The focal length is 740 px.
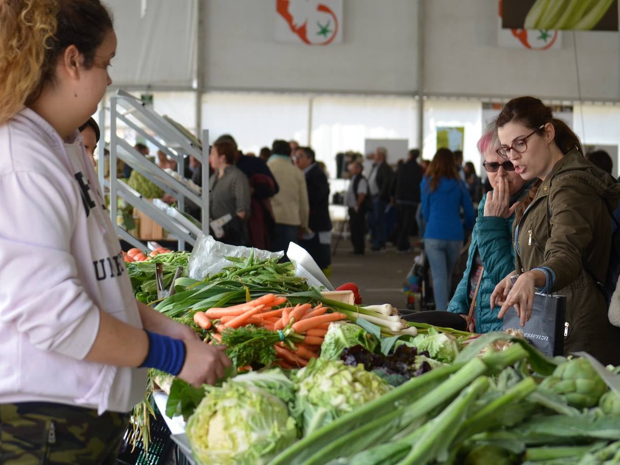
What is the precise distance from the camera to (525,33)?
15273 mm

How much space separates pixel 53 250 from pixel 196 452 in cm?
49

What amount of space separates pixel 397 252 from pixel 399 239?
300 mm

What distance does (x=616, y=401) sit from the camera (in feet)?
4.32

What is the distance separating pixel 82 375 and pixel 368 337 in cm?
104

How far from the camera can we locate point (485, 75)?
1538cm

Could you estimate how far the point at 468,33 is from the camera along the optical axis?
1531cm

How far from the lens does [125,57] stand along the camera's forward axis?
46.8 feet

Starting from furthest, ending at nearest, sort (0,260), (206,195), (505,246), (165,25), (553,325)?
(165,25), (206,195), (505,246), (553,325), (0,260)

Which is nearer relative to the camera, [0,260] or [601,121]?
[0,260]

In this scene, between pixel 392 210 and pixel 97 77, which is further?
pixel 392 210

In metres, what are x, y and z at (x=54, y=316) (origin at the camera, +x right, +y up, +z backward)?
(-0.44, -0.15, -1.27)

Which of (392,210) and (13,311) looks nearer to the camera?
(13,311)

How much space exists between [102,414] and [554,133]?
6.67 feet

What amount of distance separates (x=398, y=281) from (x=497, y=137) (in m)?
7.21

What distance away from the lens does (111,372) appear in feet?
4.63

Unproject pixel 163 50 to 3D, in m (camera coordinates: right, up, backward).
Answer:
(-2.85, 3.54, -14.41)

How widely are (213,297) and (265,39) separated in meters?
12.7

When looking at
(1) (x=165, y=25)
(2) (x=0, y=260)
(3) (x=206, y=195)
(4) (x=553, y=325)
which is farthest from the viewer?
(1) (x=165, y=25)

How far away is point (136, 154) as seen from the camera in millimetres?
5111

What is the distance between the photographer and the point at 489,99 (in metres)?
15.5

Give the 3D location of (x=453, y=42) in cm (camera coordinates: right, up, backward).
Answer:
(294, 390, -1531)

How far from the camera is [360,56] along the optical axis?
1502cm
